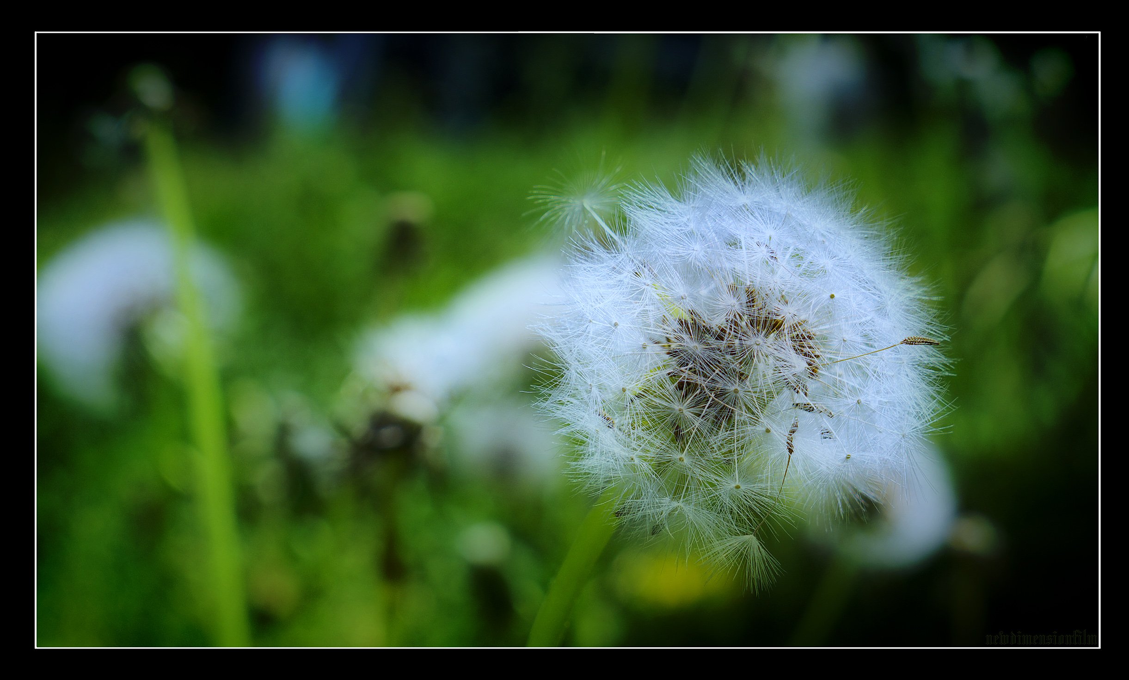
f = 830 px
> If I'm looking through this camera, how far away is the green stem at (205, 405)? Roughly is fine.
About 13 centimetres
